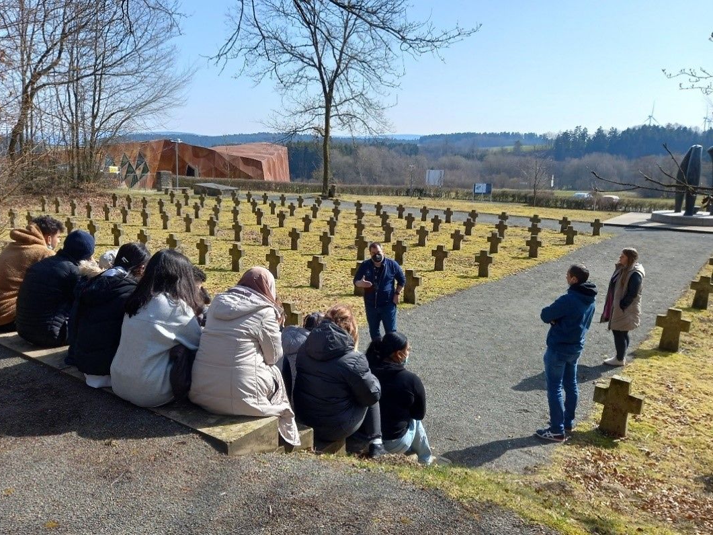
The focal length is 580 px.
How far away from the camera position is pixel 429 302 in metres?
10.3

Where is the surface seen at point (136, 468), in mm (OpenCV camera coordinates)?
(-1270, 1160, 3332)

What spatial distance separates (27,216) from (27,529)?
16435mm

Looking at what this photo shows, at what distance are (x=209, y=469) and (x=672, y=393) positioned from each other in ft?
17.9

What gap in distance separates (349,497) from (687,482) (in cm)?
310

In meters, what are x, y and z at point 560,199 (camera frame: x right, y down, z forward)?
(11.73, -3.89, 33.50)

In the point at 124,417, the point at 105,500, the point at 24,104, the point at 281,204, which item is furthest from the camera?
the point at 281,204

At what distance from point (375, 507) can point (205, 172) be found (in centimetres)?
4838

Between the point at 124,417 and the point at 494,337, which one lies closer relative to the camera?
the point at 124,417

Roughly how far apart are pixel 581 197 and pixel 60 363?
3867cm

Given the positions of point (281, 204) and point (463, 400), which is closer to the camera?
point (463, 400)

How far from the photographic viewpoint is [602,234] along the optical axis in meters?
20.5

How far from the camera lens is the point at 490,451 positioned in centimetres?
504

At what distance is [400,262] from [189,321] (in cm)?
1011

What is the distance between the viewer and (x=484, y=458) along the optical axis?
193 inches

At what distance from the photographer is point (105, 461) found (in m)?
3.41

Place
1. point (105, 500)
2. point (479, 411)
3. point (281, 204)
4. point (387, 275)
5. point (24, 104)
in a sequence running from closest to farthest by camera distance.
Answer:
1. point (105, 500)
2. point (479, 411)
3. point (387, 275)
4. point (24, 104)
5. point (281, 204)

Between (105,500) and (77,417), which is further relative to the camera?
(77,417)

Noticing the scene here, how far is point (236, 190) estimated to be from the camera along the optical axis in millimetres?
30200

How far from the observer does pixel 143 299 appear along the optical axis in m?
3.82

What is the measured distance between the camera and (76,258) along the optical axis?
495 cm

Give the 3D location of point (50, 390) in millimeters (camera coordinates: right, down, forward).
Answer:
(-2316, 932, 4364)

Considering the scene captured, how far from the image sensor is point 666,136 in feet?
251
